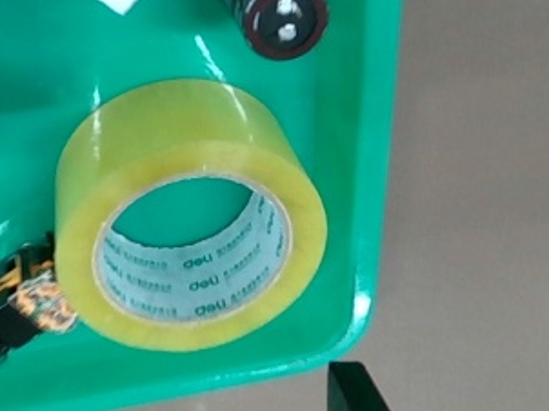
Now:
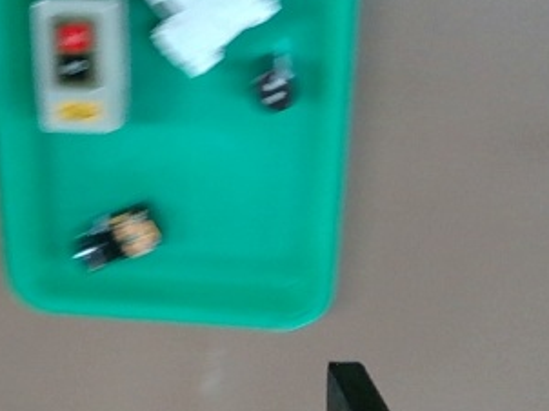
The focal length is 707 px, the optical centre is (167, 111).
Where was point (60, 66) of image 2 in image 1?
out of view
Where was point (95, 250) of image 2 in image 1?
out of view
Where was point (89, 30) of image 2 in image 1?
out of view
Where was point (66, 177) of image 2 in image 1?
out of view
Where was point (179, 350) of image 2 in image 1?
out of view
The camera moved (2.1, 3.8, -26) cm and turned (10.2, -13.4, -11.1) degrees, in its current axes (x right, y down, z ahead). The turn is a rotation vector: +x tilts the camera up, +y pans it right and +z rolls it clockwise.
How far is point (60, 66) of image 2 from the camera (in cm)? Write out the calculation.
In image 1: out of view, so can't triangulate
Depth ≈ 49.2 cm
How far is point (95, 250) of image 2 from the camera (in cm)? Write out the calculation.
In image 1: out of view, so can't triangulate
Depth ≈ 56.1 cm
